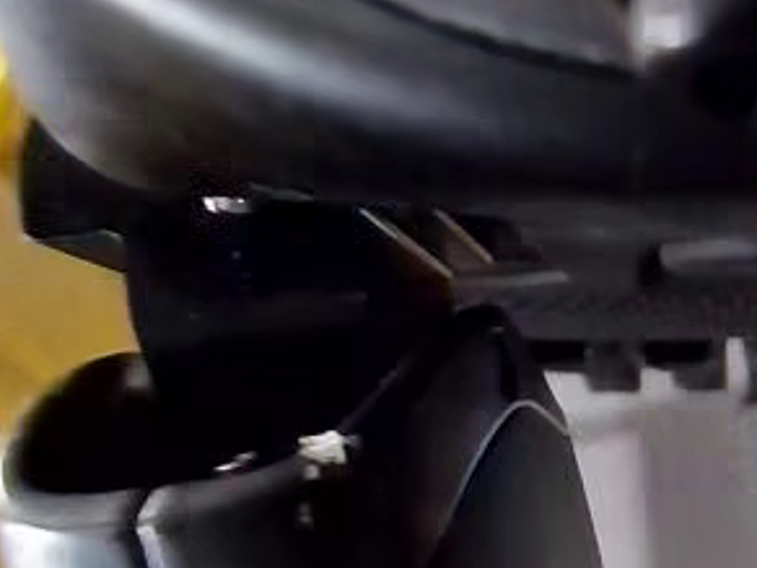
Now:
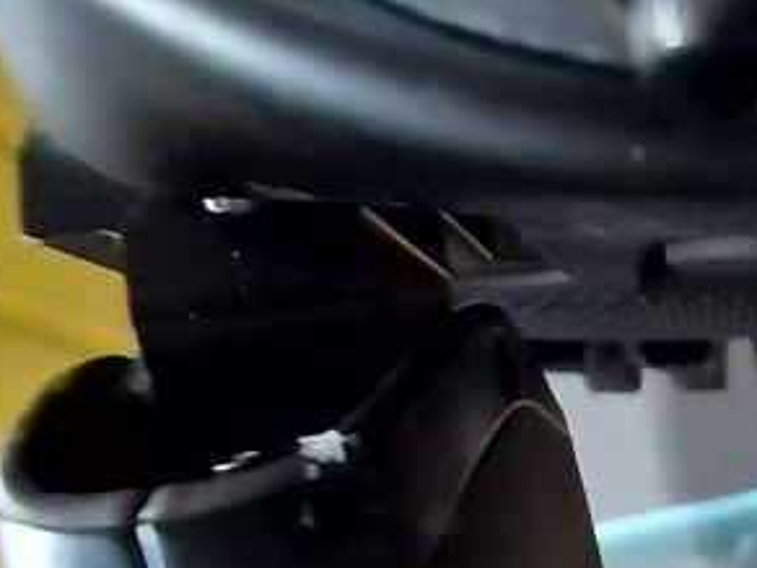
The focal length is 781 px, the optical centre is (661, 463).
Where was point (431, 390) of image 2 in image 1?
on the gripper
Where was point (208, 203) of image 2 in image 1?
on the gripper
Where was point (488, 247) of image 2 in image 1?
on the gripper
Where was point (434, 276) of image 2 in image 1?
on the gripper
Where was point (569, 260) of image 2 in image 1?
on the gripper
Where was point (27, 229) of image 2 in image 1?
on the gripper
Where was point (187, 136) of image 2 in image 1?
on the gripper
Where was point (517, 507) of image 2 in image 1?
on the gripper
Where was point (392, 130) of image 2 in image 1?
on the gripper
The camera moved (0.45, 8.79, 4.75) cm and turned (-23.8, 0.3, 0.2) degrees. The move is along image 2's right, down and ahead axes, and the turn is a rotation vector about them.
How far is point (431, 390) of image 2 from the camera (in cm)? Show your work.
In image 1: it moves with the camera, so can't triangulate
Depth ≈ 6.2 cm
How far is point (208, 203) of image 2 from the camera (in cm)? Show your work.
In image 1: it moves with the camera, so can't triangulate
Depth ≈ 6.2 cm
